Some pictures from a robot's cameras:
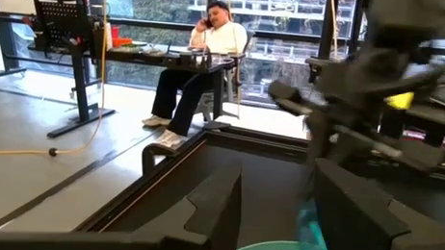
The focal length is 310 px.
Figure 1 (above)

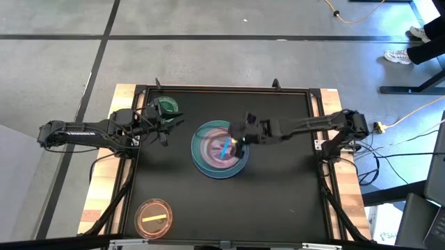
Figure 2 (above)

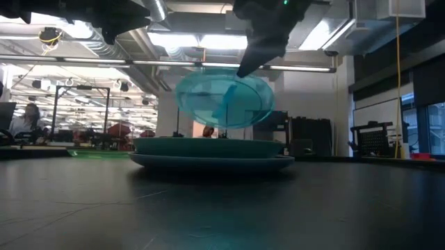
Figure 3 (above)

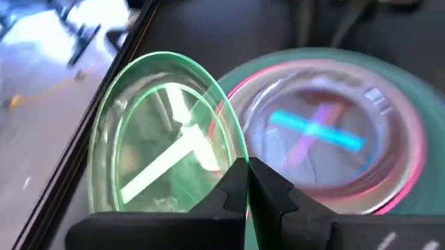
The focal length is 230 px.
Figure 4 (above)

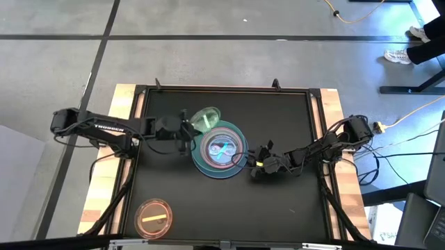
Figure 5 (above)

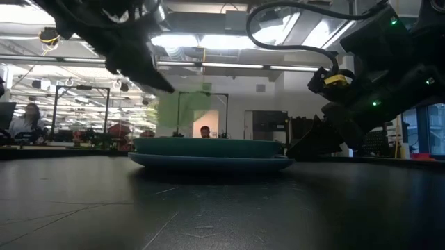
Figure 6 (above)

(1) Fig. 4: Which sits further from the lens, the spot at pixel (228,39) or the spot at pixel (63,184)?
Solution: Seen from the camera, of the spot at pixel (63,184) and the spot at pixel (228,39) the further one is the spot at pixel (228,39).
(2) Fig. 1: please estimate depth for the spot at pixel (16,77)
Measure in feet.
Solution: As far as I can tell, the spot at pixel (16,77) is 14.3 ft from the camera.
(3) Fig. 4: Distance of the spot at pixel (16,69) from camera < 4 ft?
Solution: No.
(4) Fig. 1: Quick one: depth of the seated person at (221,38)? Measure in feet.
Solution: The seated person at (221,38) appears at a camera distance of 8.5 ft.
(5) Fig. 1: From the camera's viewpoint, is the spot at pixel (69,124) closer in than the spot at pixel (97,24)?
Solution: No.
